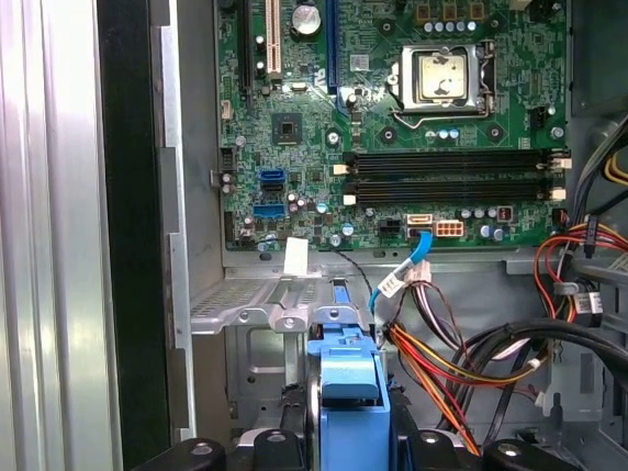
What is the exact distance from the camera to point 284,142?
31.0cm

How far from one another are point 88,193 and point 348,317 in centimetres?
25.9

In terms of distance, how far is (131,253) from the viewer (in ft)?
0.520

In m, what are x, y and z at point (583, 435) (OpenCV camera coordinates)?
(0.185, 0.137, 0.292)

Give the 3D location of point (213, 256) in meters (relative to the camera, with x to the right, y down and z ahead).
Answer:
(-0.068, 0.014, 0.296)

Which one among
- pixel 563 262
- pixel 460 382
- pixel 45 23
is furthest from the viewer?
pixel 45 23

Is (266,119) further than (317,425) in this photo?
Yes

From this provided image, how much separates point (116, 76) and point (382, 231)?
0.196 metres

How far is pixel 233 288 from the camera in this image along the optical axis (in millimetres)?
274

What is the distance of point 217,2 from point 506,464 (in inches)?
12.55

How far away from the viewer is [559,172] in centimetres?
29.3

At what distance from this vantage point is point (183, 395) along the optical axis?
0.168m

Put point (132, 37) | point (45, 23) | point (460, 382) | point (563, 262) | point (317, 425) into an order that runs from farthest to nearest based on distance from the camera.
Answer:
point (45, 23), point (563, 262), point (460, 382), point (132, 37), point (317, 425)

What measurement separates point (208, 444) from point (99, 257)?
0.898 ft

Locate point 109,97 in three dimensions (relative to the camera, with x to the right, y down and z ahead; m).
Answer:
(-0.073, -0.050, 0.155)

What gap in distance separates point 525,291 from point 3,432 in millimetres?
426

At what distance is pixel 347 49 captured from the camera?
1.005ft

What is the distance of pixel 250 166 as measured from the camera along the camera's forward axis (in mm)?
312

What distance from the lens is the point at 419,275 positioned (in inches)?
12.11

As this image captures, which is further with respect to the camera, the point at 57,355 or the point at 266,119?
the point at 57,355

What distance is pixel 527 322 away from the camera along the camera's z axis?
26.5cm

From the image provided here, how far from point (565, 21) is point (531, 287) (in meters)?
0.190

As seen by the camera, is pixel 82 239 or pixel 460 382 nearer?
pixel 460 382
